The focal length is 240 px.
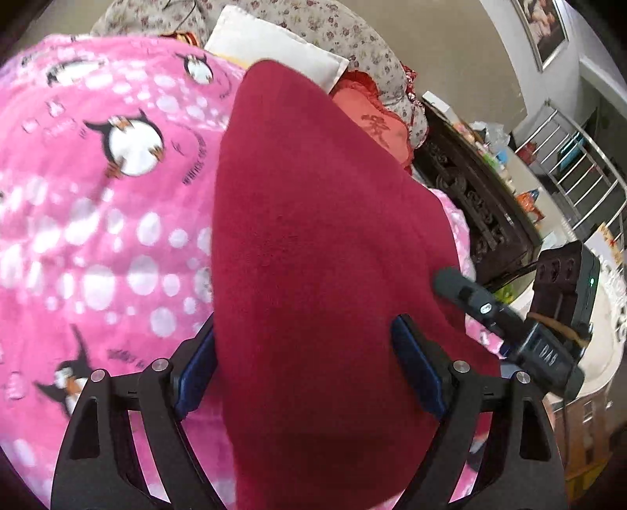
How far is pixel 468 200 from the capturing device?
91.1 cm

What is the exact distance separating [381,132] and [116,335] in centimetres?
80.9

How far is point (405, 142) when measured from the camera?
0.746m

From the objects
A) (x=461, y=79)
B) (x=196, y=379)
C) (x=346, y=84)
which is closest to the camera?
(x=196, y=379)

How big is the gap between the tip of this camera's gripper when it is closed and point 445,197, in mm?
724

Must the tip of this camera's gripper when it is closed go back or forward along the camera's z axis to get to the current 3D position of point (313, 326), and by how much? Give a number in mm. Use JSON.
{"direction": "back", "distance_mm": 41}

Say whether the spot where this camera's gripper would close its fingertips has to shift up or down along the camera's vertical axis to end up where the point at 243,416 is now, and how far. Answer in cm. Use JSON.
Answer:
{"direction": "down", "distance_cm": 2.5}

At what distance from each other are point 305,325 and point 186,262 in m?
0.064

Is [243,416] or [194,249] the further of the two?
[194,249]

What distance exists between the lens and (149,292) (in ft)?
0.311

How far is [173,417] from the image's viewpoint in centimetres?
4.9

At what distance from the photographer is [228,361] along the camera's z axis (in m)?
0.079

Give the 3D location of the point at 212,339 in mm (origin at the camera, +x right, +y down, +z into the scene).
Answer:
(-39, 33, 88)

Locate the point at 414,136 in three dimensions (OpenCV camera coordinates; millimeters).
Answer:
(456, -526, 897)

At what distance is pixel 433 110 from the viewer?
1.004 metres

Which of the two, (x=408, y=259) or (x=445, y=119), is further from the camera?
(x=445, y=119)

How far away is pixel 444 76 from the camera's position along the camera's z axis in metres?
0.953

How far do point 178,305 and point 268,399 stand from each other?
6.2 cm

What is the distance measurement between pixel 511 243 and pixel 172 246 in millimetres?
1096

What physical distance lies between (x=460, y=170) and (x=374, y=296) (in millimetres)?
1158

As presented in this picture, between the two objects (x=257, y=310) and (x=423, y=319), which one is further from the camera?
(x=423, y=319)

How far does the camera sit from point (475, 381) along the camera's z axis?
59 millimetres

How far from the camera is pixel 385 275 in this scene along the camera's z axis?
118 millimetres

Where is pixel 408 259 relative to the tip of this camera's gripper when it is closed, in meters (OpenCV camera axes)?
(0.057, -0.033, 0.001)

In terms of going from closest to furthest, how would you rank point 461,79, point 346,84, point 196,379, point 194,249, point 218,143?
point 196,379 < point 194,249 < point 218,143 < point 346,84 < point 461,79

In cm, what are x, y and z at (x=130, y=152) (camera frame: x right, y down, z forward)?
(-8.8, -5.1, 8.6)

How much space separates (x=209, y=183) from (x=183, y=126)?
0.150ft
